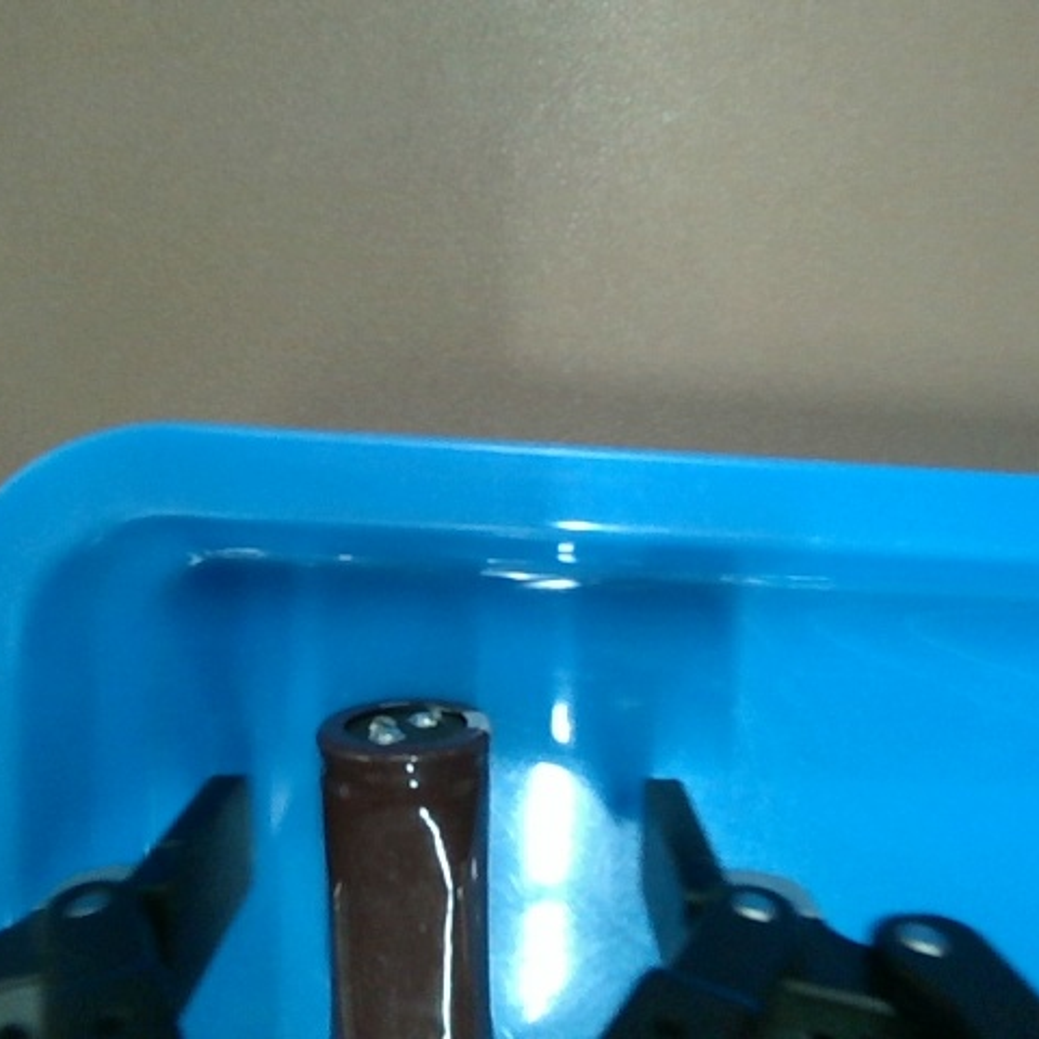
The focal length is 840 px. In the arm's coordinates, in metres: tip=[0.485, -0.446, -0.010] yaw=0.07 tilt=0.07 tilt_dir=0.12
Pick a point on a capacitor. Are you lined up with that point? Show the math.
Capacitor: pixel (405, 866)
Where the gripper would land: (443, 846)
Gap right in the picture ~ -0.005 m
Gap up in the picture ~ 0.009 m (as if seen from straight overhead; perspective puts the point's pixel below the landing spot)
Picture right, in the arm's axes = (cos(yaw), sin(yaw)) = (cos(0.07), sin(0.07)) = (0.998, 0.070)
Picture up, in the arm's axes = (-sin(yaw), cos(yaw)) = (-0.070, 0.998)
Move = gap right * picture right + gap up * picture up = -0.005 * (0.998, 0.070) + 0.009 * (-0.070, 0.998) = (-0.006, 0.009) m
Goal = tip + move = (0.485, -0.446) + (-0.006, 0.009) = (0.479, -0.437) m
Length of the move = sqrt((-0.006)**2 + 0.009**2) = 0.011 m
Lined up (within 0.02 m)? 0.011 < 0.02, so yes
